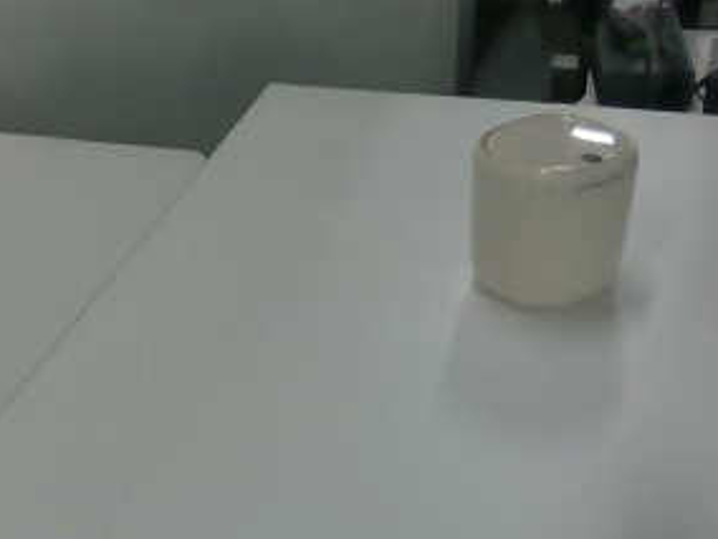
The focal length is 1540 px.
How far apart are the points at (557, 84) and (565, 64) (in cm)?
1.4
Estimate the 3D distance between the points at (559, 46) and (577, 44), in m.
0.015
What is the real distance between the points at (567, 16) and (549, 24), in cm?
1.6
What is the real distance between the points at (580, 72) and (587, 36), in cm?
2.9
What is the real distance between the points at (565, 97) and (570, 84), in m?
0.011
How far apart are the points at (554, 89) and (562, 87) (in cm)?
0.9
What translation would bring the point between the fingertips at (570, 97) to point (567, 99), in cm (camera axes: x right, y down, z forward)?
-0.3, 0.3, -0.6
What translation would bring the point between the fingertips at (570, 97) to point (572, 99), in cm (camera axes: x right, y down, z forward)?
0.0, 0.4, -0.7
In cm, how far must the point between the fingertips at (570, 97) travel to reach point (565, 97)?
1.3
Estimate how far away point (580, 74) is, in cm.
103.7
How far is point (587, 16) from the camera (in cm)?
100.2
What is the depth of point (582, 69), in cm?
103.4
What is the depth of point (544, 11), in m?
0.968
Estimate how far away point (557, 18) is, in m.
0.973
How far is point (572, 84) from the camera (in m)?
1.036
